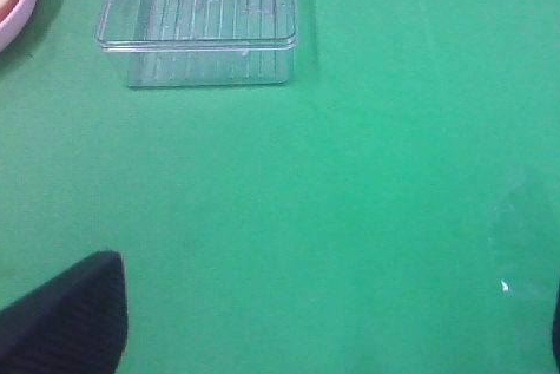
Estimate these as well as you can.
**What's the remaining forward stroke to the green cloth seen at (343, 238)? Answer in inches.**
8.6

